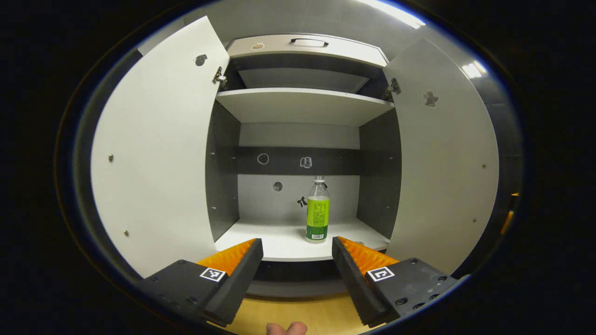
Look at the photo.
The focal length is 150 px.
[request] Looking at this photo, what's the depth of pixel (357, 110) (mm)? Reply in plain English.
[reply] 402 millimeters.
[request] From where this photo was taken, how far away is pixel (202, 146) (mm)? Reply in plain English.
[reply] It's about 271 millimeters away.
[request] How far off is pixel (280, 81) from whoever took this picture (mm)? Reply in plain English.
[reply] Around 479 millimeters.
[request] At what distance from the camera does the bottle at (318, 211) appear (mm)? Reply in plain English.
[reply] Around 379 millimeters.
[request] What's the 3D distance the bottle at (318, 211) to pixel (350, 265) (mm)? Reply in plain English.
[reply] My estimate is 294 millimeters.
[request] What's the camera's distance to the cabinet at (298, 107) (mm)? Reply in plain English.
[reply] Maybe 417 millimeters.
